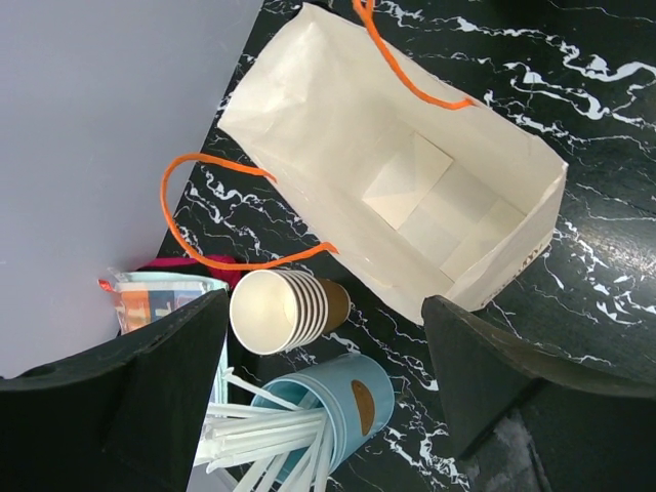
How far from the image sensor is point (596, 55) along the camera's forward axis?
1.378ft

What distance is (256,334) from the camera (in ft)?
1.46

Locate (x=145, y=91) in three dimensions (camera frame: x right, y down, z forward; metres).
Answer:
(-0.266, -0.228, 0.573)

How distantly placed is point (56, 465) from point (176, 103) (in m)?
0.65

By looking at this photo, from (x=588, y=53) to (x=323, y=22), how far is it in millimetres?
321

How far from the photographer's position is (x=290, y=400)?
0.45 meters

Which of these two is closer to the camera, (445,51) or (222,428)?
(222,428)

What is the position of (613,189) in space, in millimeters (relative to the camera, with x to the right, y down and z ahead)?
(291, -62, 405)

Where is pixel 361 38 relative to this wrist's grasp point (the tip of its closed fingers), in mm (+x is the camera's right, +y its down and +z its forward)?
(24, -164, 123)

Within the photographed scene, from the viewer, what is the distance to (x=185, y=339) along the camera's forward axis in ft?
0.35

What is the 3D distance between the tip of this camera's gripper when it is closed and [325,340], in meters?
0.42

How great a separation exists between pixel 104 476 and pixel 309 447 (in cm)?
39.8

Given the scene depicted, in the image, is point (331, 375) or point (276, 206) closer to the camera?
point (331, 375)

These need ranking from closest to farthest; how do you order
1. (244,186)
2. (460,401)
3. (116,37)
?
(460,401) → (116,37) → (244,186)

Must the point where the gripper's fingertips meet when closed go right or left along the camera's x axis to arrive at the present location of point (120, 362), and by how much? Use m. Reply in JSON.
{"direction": "left", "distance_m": 0.039}

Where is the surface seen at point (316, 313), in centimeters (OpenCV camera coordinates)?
(-1.4, 6.8, 43.2)

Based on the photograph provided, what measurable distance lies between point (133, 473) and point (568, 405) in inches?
3.20

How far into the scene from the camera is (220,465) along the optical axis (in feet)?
1.23

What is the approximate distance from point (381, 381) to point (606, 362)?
0.779 ft

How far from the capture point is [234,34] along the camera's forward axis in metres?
0.64

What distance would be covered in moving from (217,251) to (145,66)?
29.1 centimetres

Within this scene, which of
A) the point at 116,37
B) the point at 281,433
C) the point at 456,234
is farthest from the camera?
the point at 116,37

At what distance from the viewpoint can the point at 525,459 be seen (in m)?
0.07

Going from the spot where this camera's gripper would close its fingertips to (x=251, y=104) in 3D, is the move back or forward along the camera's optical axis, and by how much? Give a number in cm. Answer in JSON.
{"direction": "forward", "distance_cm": 15.8}

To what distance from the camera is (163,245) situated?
28.63 inches

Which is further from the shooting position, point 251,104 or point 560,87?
point 560,87

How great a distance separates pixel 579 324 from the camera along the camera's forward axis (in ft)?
1.35
